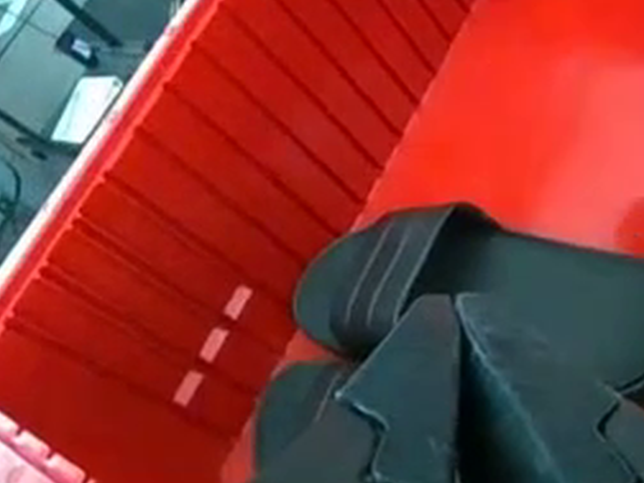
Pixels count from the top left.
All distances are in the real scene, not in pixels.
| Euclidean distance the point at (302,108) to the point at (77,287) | 191mm |
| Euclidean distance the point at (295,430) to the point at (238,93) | 211mm |
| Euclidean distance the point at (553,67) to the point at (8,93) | 3587mm |
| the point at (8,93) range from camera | 3773mm |
